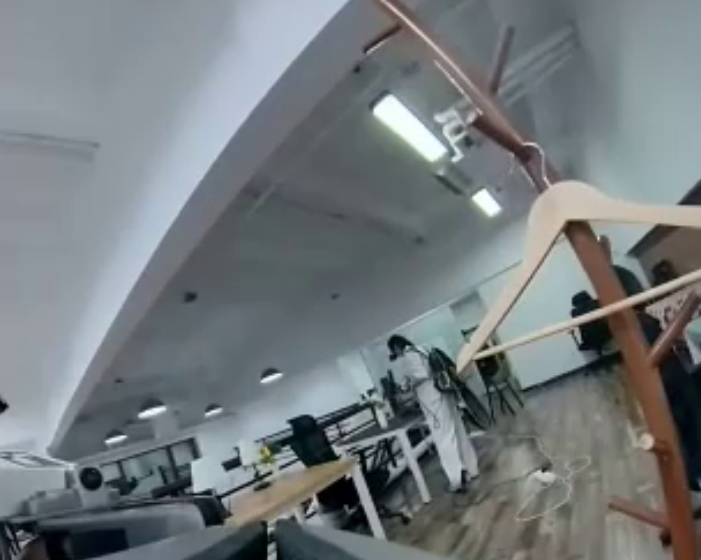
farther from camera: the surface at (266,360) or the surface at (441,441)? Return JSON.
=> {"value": "surface at (266,360)"}
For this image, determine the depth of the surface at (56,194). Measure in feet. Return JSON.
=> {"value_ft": 6.9}
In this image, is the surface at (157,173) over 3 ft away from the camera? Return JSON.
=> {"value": true}
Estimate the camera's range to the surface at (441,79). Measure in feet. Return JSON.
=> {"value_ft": 9.2}
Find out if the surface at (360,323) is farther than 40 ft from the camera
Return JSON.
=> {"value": false}
